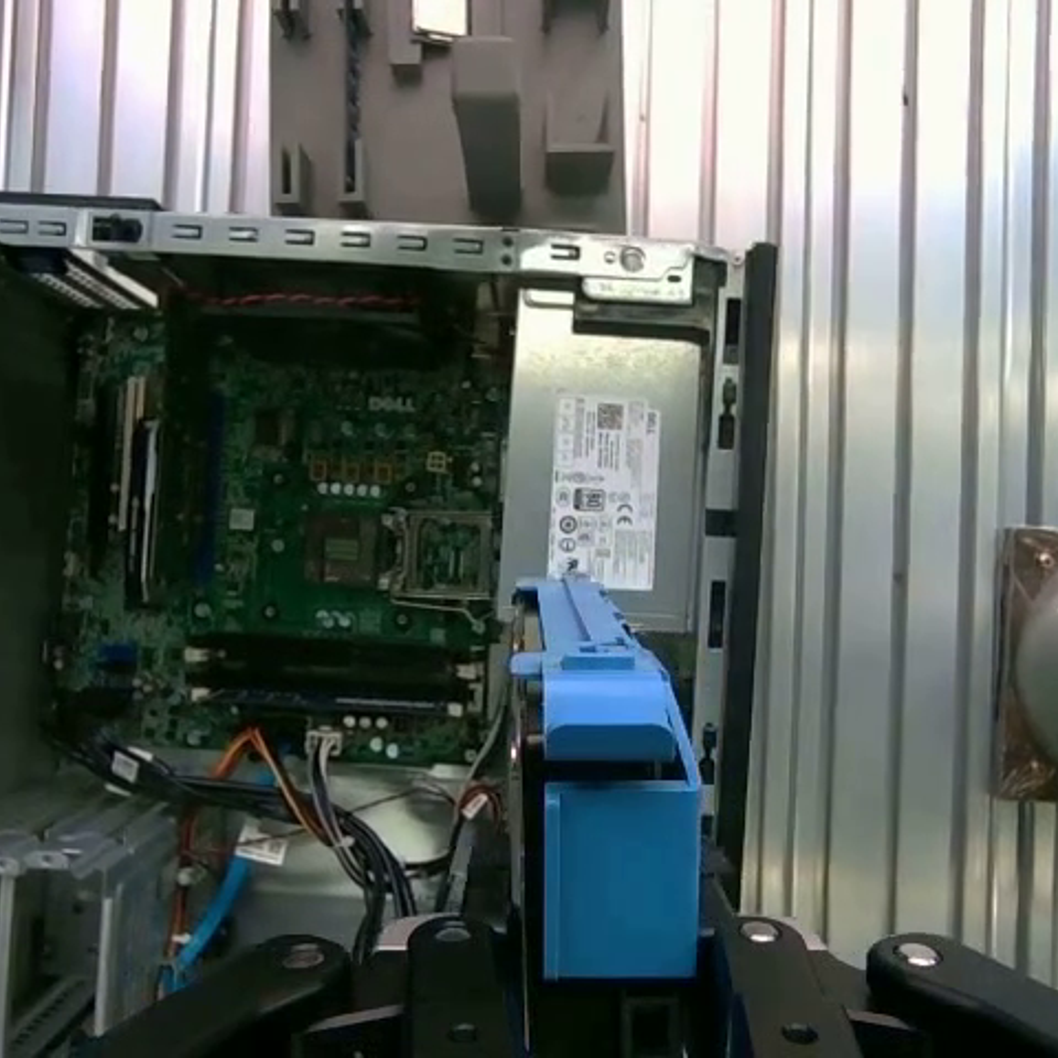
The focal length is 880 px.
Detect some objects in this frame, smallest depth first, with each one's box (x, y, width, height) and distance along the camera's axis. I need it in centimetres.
- gray plastic panel: [271, 0, 355, 234]; 39.7 cm
- green motherboard: [55, 313, 454, 454]; 49.4 cm

